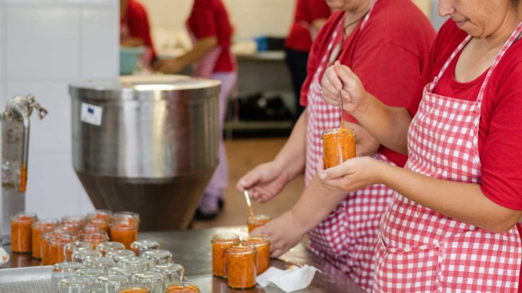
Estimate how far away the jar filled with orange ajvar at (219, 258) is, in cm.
185.1
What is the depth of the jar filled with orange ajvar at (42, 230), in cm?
201.2
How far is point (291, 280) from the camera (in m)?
1.78
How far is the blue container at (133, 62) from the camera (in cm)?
448.8
